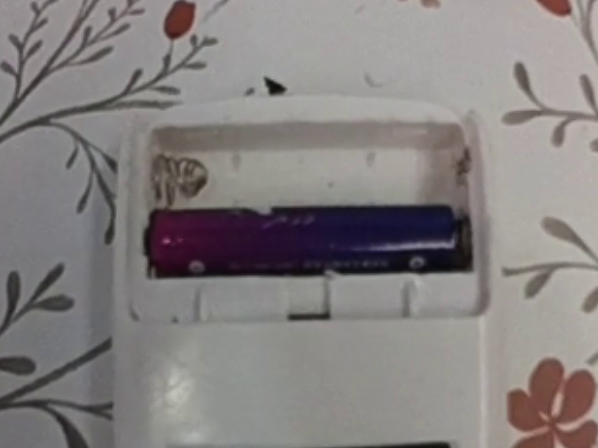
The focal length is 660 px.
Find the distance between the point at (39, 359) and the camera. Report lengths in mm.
100 mm
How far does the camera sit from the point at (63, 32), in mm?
115 mm
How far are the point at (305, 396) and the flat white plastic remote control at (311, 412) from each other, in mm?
2 mm
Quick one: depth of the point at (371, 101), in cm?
10.1 cm
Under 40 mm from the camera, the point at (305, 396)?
No
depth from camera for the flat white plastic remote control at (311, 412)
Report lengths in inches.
3.2 in
